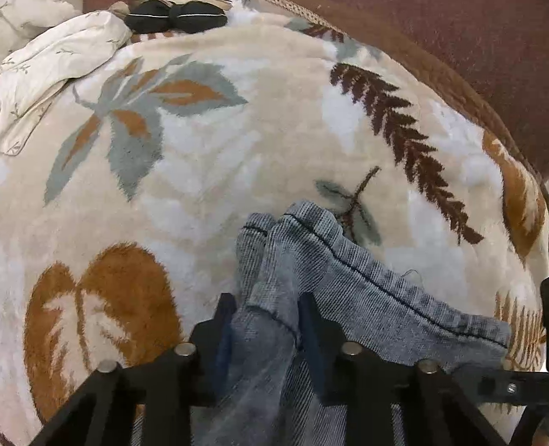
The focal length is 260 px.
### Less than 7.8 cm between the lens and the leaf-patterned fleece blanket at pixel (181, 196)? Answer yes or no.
No

